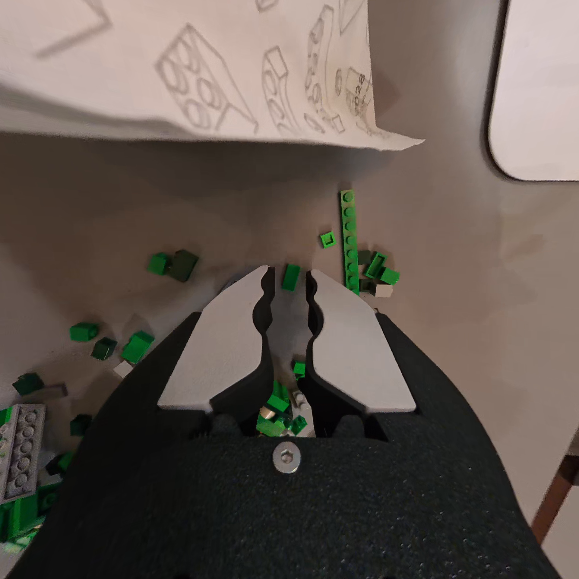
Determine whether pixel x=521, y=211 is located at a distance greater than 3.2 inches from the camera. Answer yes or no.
yes
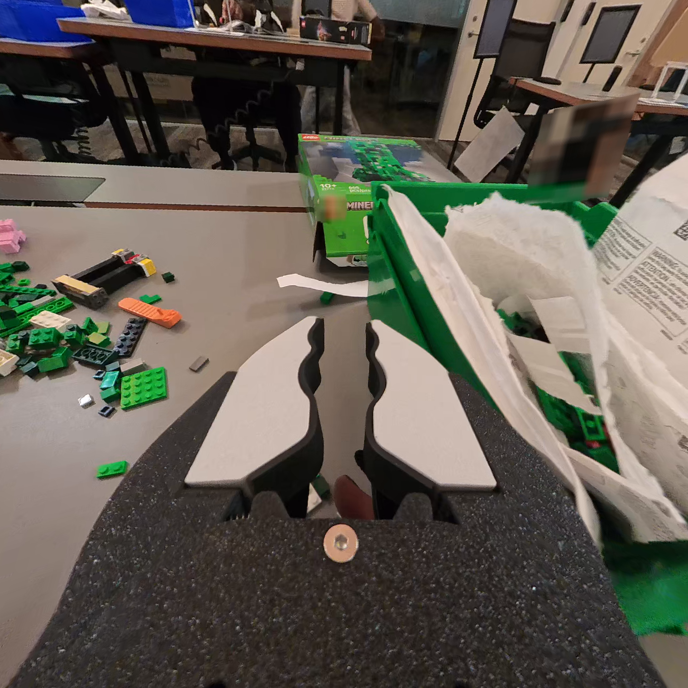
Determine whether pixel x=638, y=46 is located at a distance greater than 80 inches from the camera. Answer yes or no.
yes
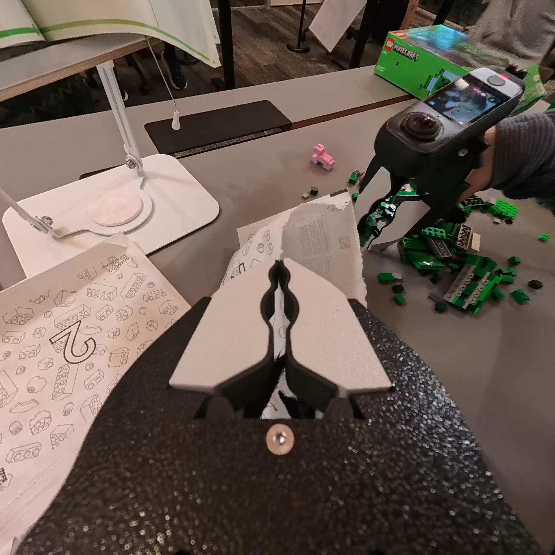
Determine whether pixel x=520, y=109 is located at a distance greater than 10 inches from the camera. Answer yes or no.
yes
